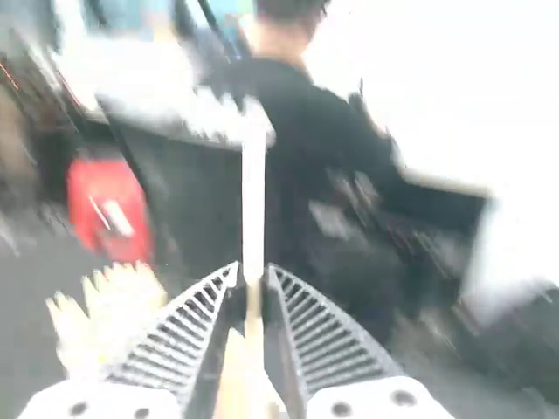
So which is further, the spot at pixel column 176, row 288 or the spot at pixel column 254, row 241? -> the spot at pixel column 176, row 288
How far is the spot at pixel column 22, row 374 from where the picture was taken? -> approx. 42.6 cm
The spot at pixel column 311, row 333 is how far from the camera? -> approx. 9.4 cm
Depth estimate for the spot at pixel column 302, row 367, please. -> approx. 8.6 cm
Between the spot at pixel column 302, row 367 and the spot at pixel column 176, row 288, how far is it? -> approx. 53.2 cm
